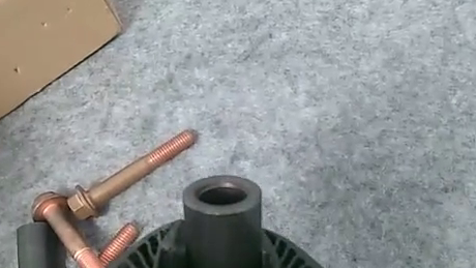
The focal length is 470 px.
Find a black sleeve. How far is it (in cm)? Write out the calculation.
Position in the image: (220, 222)
Edge pixels: (187, 253), (261, 253)
Size in pixels = 261 - 187 = 74 px
Real size ≈ 1.9 cm
Distance = focal length * real size / size in pixels = 470 * 1.9 / 74 = 12.1 cm
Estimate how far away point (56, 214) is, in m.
0.246
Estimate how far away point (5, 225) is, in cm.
26.5
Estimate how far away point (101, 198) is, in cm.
25.1
